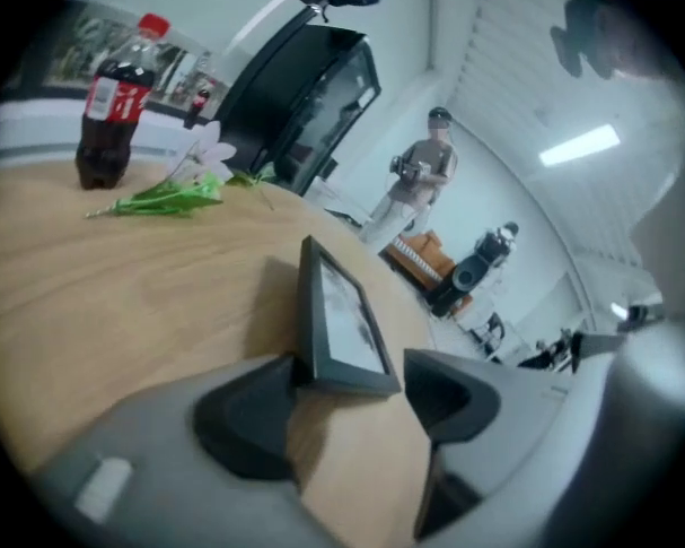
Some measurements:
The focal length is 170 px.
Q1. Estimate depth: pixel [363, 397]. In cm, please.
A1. 12.6 centimeters

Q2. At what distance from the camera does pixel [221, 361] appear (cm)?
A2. 8.3 centimeters

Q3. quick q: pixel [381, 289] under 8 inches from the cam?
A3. no

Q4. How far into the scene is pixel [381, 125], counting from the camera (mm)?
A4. 1595 millimeters

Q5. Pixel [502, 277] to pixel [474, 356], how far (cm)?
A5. 138.3 centimeters

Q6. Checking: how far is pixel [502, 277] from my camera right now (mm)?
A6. 2163 millimeters

